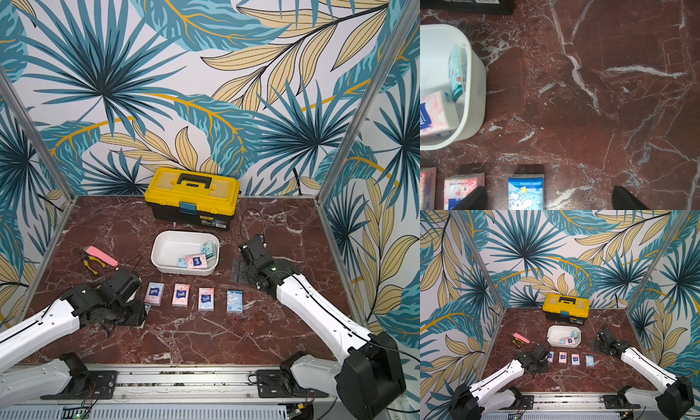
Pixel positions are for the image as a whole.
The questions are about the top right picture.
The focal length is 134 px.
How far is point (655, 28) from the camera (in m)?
0.235
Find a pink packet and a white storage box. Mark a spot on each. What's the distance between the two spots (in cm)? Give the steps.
Pink packet: pixel (421, 117), depth ≈ 18.4 cm
White storage box: pixel (473, 82), depth ≈ 18.6 cm
Offset across the image ≈ 8.4 cm
Depth offset = 18.6 − 18.4 = 0.2 cm
Distance = √(offset across the image² + depth offset²) = √(8.4² + 0.2²) = 8.4 cm
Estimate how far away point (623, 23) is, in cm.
24.0
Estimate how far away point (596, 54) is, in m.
0.238
